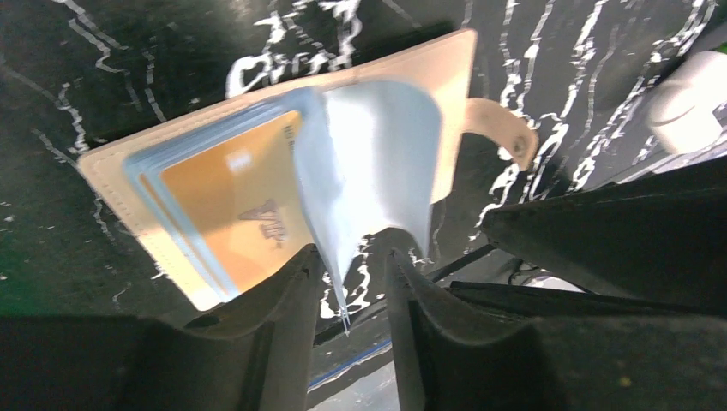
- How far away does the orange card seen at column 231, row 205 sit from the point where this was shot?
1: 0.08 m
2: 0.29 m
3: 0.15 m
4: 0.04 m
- 3
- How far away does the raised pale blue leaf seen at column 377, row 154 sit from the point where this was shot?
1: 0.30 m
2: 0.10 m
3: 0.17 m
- 3
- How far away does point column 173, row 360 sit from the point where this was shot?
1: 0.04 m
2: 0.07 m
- 1
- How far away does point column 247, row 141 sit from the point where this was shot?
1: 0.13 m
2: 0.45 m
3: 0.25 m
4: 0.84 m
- 1
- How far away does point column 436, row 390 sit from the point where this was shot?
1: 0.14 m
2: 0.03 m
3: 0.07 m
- 3
